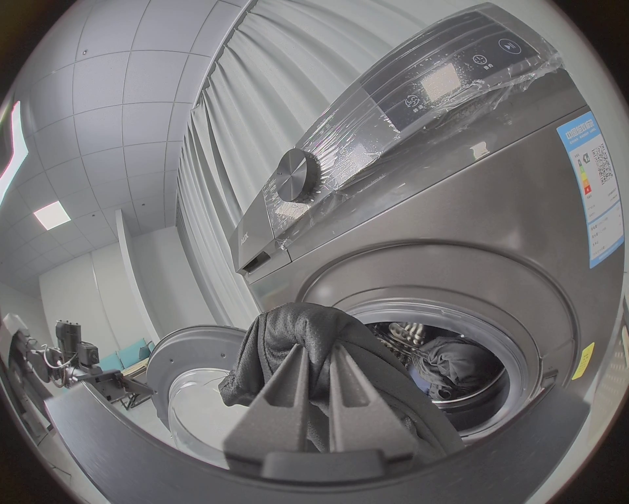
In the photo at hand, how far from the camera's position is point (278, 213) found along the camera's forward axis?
22.8 centimetres

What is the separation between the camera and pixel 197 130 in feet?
4.402

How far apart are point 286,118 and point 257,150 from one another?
11.34 inches

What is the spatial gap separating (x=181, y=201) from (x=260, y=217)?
281.3 cm

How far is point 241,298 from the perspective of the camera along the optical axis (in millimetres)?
1474

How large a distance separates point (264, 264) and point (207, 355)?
0.739ft

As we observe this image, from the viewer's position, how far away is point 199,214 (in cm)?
162.5

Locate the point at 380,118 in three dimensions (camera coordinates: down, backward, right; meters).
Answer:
(-0.110, -0.114, 0.054)

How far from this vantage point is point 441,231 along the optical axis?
0.391 feet

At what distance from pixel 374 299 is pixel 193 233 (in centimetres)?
248.6

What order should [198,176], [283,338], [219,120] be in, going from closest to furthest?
1. [283,338]
2. [219,120]
3. [198,176]

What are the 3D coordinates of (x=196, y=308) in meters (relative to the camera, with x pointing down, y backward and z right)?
(1.271, -3.162, -2.589)

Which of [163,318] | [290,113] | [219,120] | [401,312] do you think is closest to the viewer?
[401,312]

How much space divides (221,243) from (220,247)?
6.5 cm

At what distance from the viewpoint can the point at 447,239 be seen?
118 millimetres

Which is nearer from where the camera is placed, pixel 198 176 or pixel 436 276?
pixel 436 276

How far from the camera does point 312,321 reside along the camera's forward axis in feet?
0.265

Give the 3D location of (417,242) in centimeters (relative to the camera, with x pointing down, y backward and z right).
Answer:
(-0.8, -13.6, 9.0)

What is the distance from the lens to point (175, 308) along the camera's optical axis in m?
2.925

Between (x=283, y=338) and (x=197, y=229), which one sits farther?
(x=197, y=229)

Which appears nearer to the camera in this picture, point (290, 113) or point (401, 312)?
point (401, 312)

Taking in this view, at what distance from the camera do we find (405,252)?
0.149 m

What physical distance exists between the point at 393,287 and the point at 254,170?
1.174 m
